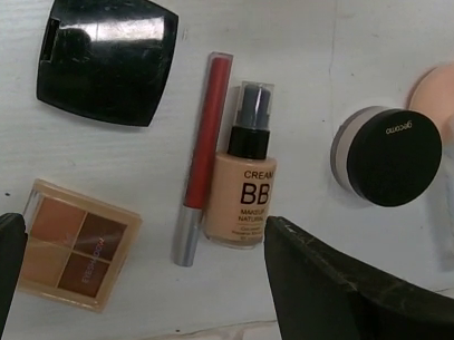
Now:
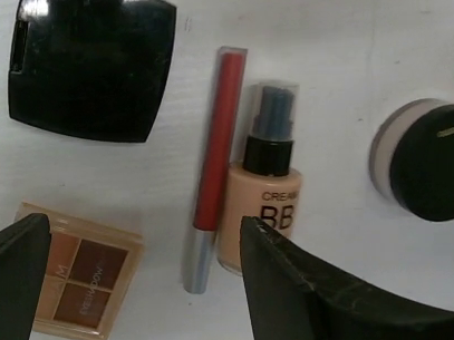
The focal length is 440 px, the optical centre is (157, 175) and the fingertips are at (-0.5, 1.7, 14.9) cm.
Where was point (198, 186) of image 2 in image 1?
[189, 169]
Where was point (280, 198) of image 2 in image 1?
[259, 177]
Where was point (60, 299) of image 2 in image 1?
[65, 267]
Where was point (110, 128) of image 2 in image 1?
[120, 113]
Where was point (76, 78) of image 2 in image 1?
[95, 69]
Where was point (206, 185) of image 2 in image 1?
[196, 168]
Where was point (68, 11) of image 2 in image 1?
[92, 15]
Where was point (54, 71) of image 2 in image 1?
[77, 62]
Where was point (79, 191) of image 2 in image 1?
[88, 169]
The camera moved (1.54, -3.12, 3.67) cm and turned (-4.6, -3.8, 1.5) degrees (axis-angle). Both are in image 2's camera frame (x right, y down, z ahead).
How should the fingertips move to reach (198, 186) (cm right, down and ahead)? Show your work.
Match in image 1: (189, 169)
Lens distortion: small
Corrected for the turn = (189, 169) rotated by (4.6, 3.8, -1.5) degrees = (218, 132)
Parallax in y = 132 − 186 = -54 px
Pixels from centre = 132 − 175 = -43 px
Depth = (focal length × move down − pixels from centre × move ahead) / parallax = (440 × (-3.12) − (-43) × 3.67) / (-54) = (-1372.8 − (-157.81)) / (-54) = -1214.99 / (-54) = 22.5 cm
Right of the camera = (x − centre x) × depth / focal length = (198 − 157) × 22.5 / 440 = 2.1 cm
Down from the camera = (y − centre y) × depth / focal length = (186 − 175) × 22.5 / 440 = 0.6 cm
Offset = (right, down, depth) − fingertips = (2.1, 0.6, 22.5) − (-0.5, 1.7, 14.9) = (2.6, -1.1, 7.6) cm
If I closed now, would that point be between the fingertips? no
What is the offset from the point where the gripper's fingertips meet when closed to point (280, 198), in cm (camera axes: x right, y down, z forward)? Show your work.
Match in image 1: (259, 177)
Lens distortion: small
Corrected for the turn = (259, 177) rotated by (4.6, 3.8, -1.5) degrees = (290, 138)
Parallax in y = 138 − 198 = -60 px
Pixels from centre = 138 − 175 = -37 px
Depth = (focal length × move down − pixels from centre × move ahead) / parallax = (440 × (-3.12) − (-37) × 3.67) / (-60) = (-1372.8 − (-135.79)) / (-60) = -1237.01 / (-60) = 20.6 cm
Right of the camera = (x − centre x) × depth / focal length = (280 − 157) × 20.6 / 440 = 5.8 cm
Down from the camera = (y − centre y) × depth / focal length = (198 − 175) × 20.6 / 440 = 1.1 cm
Offset = (right, down, depth) − fingertips = (5.8, 1.1, 20.6) − (-0.5, 1.7, 14.9) = (6.3, -0.6, 5.7) cm
If I closed now, would that point be between the fingertips? no
